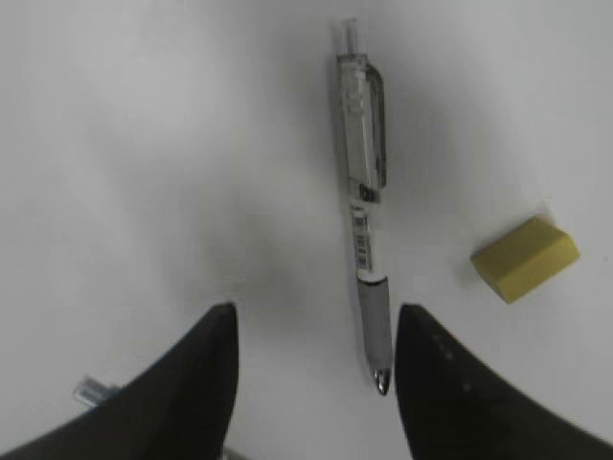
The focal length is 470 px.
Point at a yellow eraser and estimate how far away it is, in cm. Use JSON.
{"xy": [526, 257], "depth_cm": 18.0}
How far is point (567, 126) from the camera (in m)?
0.183
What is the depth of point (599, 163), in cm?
18.9
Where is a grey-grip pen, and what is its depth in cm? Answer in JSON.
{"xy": [366, 205], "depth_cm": 17.6}
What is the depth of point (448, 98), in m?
0.173
